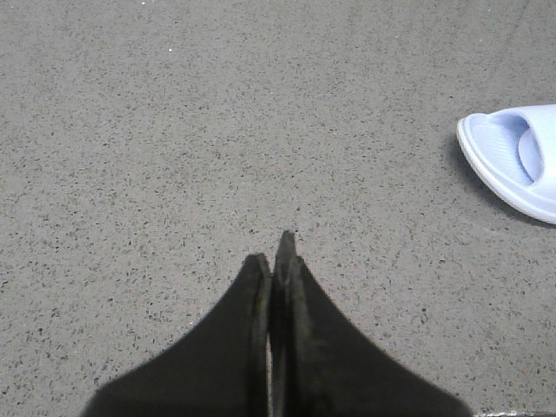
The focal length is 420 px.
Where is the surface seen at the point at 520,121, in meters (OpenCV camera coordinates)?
(0.195, -0.055, 0.346)

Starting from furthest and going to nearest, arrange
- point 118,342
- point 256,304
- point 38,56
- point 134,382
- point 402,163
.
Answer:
1. point 38,56
2. point 402,163
3. point 118,342
4. point 256,304
5. point 134,382

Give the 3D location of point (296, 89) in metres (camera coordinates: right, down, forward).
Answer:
(0.018, -0.099, 0.421)

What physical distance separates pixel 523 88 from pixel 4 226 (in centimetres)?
47.8

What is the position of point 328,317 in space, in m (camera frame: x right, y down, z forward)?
(0.010, 0.026, 0.086)

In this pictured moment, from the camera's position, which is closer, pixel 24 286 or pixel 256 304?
pixel 256 304

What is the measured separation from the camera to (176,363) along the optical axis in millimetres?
66

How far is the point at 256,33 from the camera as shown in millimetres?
481

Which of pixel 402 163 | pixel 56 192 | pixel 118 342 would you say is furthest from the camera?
pixel 402 163

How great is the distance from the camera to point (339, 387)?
62 mm

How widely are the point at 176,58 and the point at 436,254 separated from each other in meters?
0.318

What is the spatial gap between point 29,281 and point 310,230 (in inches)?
7.63

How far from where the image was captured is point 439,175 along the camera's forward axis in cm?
35.4

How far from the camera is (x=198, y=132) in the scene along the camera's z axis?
0.379 meters

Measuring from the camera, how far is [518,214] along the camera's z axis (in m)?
0.332

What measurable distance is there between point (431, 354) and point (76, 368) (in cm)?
21.3

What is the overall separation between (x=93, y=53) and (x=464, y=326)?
0.424 metres

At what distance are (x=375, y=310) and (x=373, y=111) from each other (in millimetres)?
198

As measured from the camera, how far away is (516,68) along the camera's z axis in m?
0.452

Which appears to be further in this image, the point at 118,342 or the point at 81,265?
the point at 81,265

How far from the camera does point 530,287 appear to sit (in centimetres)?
29.3

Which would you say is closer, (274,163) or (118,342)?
(118,342)

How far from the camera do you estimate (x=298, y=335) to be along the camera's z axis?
0.079 m
